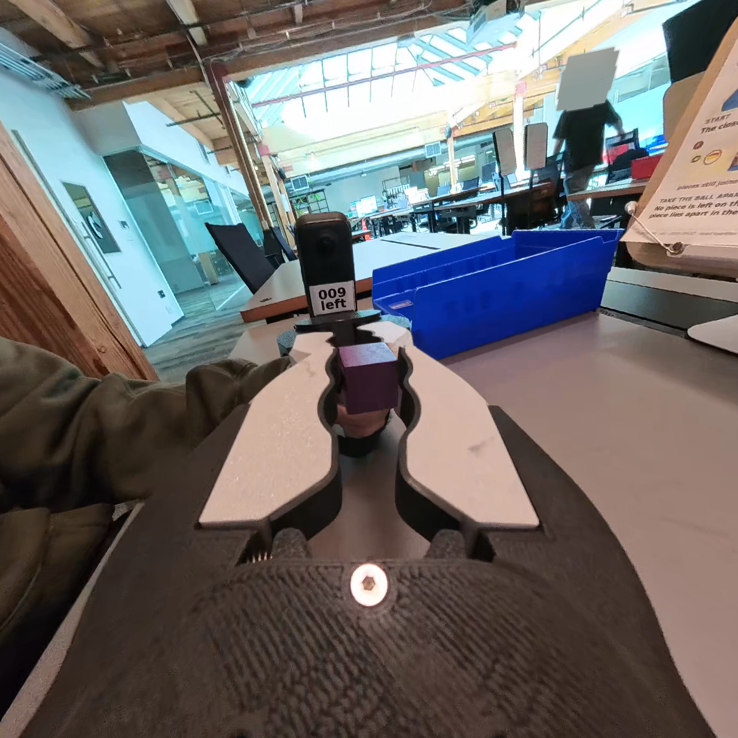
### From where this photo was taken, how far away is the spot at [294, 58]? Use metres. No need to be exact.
Its depth is about 4.06 m.

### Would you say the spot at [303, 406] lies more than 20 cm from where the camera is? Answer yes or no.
No.

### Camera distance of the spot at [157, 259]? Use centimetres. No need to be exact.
Somewhere near 489 cm.

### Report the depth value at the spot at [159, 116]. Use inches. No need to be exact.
It's about 185 in away.

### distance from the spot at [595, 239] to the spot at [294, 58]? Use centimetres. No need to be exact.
That's roughly 551 cm.

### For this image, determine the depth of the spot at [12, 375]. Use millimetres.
It's roughly 283 mm from the lens.

